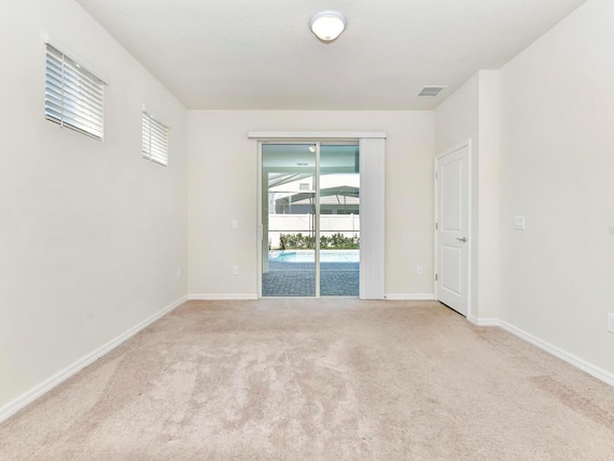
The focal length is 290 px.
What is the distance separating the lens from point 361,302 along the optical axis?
4.02 metres

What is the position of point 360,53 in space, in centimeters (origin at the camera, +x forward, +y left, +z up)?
(275, -50, 165)

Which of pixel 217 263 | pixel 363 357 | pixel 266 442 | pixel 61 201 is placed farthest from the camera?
pixel 217 263

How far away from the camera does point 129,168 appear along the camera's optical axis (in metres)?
2.75

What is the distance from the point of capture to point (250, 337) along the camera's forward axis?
2.81 meters

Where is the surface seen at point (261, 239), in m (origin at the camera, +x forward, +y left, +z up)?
(4.29, 0.68, -0.13)

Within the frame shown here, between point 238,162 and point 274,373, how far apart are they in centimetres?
298

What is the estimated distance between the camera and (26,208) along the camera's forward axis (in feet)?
5.68

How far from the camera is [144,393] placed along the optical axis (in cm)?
186

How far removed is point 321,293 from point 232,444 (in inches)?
118

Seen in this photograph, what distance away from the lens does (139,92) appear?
294cm

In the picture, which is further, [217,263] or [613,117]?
[217,263]

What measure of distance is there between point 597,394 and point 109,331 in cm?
358

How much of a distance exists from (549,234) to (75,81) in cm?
392

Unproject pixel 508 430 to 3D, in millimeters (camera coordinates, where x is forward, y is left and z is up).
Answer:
(1555, -1060, -1050)

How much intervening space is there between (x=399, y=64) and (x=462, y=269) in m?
2.37

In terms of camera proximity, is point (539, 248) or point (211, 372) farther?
point (539, 248)

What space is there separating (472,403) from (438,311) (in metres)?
1.98

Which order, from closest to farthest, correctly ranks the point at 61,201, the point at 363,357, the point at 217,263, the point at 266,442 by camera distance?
the point at 266,442, the point at 61,201, the point at 363,357, the point at 217,263

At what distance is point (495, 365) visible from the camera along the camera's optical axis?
7.46 feet

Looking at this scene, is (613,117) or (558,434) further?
(613,117)

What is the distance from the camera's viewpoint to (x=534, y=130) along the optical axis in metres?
2.66

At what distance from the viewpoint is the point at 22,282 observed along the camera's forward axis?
1.71m
